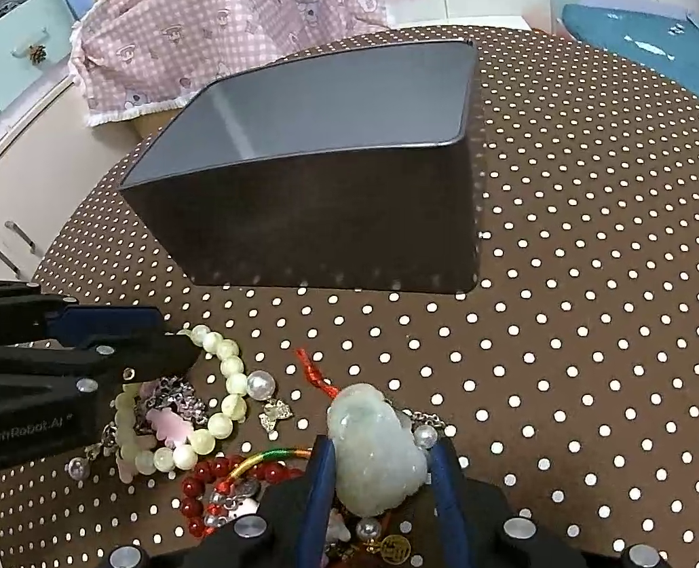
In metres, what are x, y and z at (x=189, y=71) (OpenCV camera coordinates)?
(-0.377, -0.509, 0.845)

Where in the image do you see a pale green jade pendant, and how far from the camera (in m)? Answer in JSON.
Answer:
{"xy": [375, 458], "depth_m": 0.105}

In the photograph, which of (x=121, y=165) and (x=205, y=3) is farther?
(x=205, y=3)

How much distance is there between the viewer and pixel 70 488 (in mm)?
150

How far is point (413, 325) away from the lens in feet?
0.507

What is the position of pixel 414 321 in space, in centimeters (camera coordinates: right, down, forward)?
(2.4, 1.4, 15.5)

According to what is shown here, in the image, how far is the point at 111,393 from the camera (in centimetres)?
11.7

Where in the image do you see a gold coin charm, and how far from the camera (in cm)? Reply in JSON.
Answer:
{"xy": [394, 546], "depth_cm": 10.5}

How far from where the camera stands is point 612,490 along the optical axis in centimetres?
9.7

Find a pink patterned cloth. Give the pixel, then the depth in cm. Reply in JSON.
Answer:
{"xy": [224, 53], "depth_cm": 78.3}

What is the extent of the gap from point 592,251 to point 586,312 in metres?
0.032

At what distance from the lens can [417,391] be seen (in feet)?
0.452

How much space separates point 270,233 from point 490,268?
0.087 meters

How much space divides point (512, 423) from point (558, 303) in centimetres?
5.1

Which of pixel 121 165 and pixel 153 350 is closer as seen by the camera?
pixel 153 350

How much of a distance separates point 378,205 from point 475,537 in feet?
0.324

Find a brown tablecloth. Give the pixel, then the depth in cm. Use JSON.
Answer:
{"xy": [618, 324], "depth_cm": 13.0}

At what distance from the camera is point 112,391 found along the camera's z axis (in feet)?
0.391

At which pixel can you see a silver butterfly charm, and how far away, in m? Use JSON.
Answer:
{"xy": [275, 412], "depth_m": 0.144}

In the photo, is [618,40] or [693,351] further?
[618,40]

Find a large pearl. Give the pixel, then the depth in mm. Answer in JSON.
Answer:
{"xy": [260, 383], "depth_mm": 148}

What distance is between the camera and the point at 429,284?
0.158 m

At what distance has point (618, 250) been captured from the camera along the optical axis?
149mm
